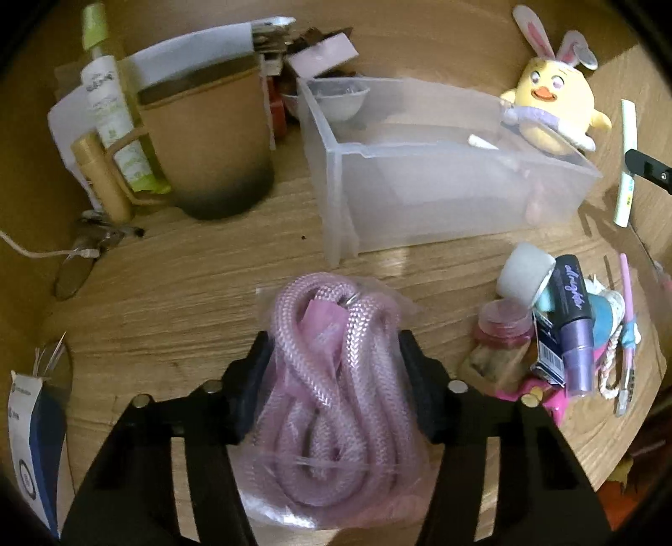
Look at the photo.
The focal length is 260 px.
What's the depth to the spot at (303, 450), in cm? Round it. It's 8 centimetres away.
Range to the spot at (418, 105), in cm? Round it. It's 22 centimetres away.
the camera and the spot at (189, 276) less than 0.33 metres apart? Yes
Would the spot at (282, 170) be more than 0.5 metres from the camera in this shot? No
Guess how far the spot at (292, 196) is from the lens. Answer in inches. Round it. Maybe 8 inches.
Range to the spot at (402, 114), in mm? About 232 millimetres from the camera.
